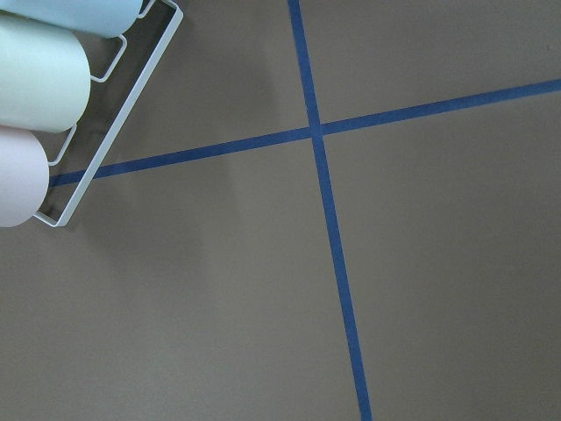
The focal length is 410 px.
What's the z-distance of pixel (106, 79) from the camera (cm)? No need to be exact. 37
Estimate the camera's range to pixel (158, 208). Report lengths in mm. 373
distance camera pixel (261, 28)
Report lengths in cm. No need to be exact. 36
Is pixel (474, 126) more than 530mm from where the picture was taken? No.
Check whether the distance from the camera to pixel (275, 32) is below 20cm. No.
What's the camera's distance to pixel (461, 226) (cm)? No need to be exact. 35
